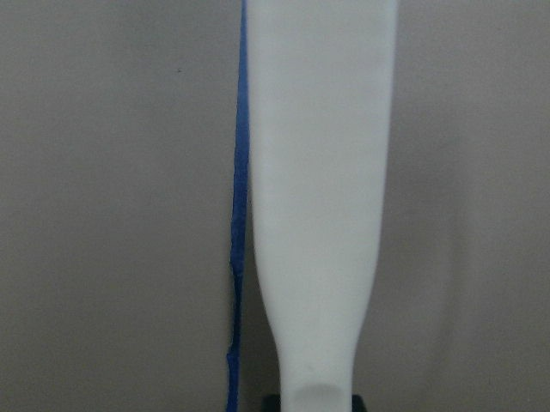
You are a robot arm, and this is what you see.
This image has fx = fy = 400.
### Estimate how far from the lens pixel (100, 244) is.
I'd estimate 27.7 cm.

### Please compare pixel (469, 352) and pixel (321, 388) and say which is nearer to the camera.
It looks like pixel (321, 388) is nearer.

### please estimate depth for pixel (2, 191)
Estimated at 27.8 cm.

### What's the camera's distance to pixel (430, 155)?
I'd estimate 26.6 cm.

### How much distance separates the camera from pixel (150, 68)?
It's 27.1 cm away.

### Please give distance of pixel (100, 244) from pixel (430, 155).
roughly 23.3 cm

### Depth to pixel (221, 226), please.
Estimated at 27.3 cm.

